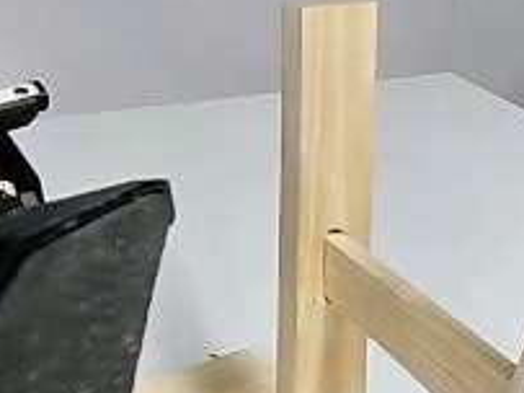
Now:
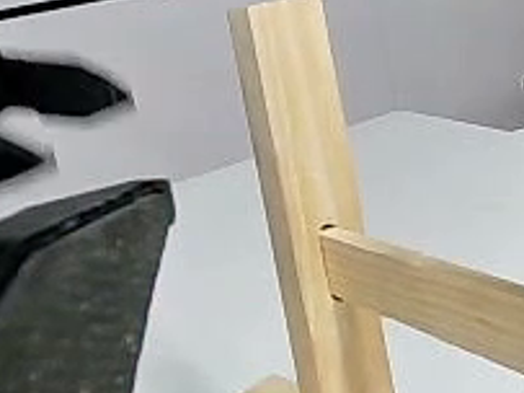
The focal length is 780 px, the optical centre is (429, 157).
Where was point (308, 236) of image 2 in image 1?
[313, 239]
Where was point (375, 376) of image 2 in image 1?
[350, 378]
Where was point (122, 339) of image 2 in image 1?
on the gripper
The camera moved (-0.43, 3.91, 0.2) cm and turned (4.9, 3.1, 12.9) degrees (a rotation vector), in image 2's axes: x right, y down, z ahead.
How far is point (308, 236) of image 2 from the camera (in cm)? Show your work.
Match in image 1: (313, 239)
Lens distortion: small
Corrected for the turn = (313, 239) rotated by (-4.9, -3.1, -12.9) degrees = (297, 337)
Shift in y = 337 - 236 = 101 px
Pixels from centre = 337 - 157 = 180 px
Depth = (focal length · move down - pixels from centre · move ahead) / shift = (780 · 3.91 - 180 · 0.2) / 101 = (3049.8 - 36) / 101 = 3013.8 / 101 = 29.8 cm
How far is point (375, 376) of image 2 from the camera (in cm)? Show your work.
Match in image 1: (350, 378)
Lens distortion: small
Corrected for the turn = (350, 378) rotated by (-4.9, -3.1, -12.9) degrees = (365, 470)
Shift in y = 470 - 376 = 94 px
Pixels from centre = 470 - 157 = 313 px
Depth = (focal length · move down - pixels from centre · move ahead) / shift = (780 · 3.91 - 313 · 0.2) / 94 = (3049.8 - 62.6) / 94 = 2987.2 / 94 = 31.8 cm
